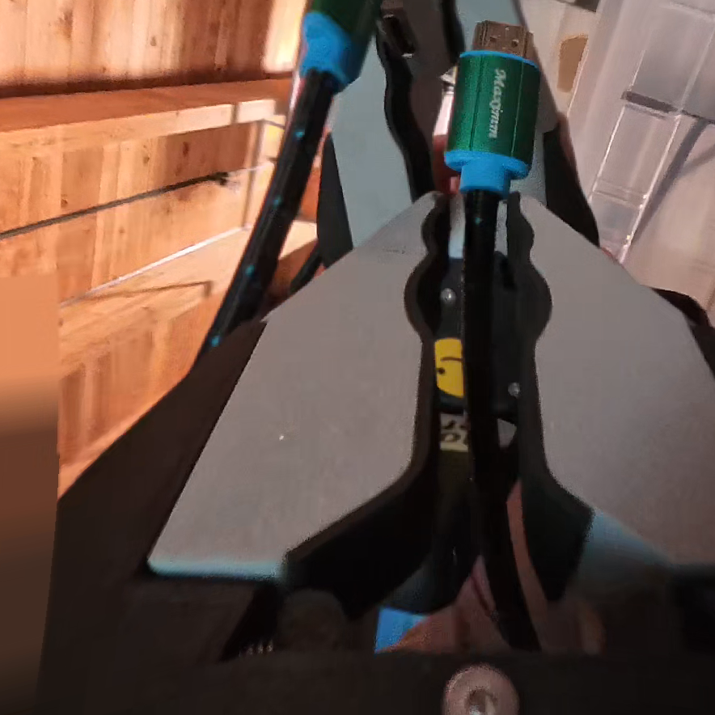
the camera and the spot at (x=146, y=516) less than 30 mm apart?
No.
Compared with the spot at (x=112, y=242), is the spot at (x=590, y=501) farther from the camera?
No.
Would the spot at (x=337, y=272) be more than 80 mm from the camera in this shot?
Yes.
For the spot at (x=626, y=281) and the spot at (x=640, y=627), whose distance to the camera is larger?
The spot at (x=626, y=281).
At what distance from the camera does the spot at (x=441, y=128) appear?
352 mm.
